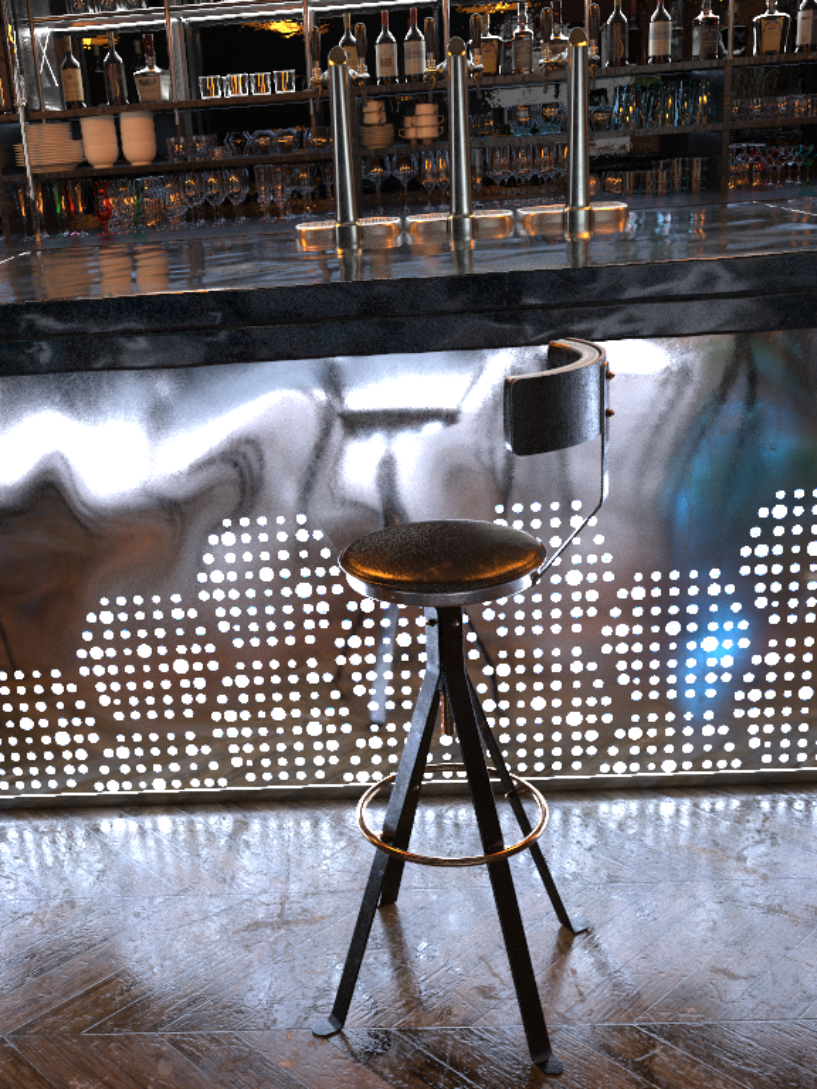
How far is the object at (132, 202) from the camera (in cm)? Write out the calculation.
Edge pixels: (128, 180), (132, 232)
Actual span ≈ 22.9 cm
Span in the image = √((132 - 128)² + (232 - 180)²) = 52 px
Focal length ≈ 1260 px
Depth = focal length × actual span / span in the image = 1260 × 22.9 / 52 = 554.9 cm
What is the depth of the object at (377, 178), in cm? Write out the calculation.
Edge pixels: (375, 154), (381, 212)
Actual span ≈ 24.7 cm
Span in the image = √((381 - 375)² + (212 - 154)²) = 58 px
Depth = focal length × actual span / span in the image = 1260 × 24.7 / 58 = 536.6 cm
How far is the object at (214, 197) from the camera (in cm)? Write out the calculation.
Edge pixels: (212, 170), (217, 224)
Actual span ≈ 22.7 cm
Span in the image = √((217 - 212)² + (224 - 170)²) = 54 px
Depth = focal length × actual span / span in the image = 1260 × 22.7 / 54 = 529.7 cm
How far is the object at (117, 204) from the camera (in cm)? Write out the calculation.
Edge pixels: (117, 180), (116, 234)
Actual span ≈ 23.9 cm
Span in the image = √((117 - 116)² + (234 - 180)²) = 54 px
Depth = focal length × actual span / span in the image = 1260 × 23.9 / 54 = 557.7 cm
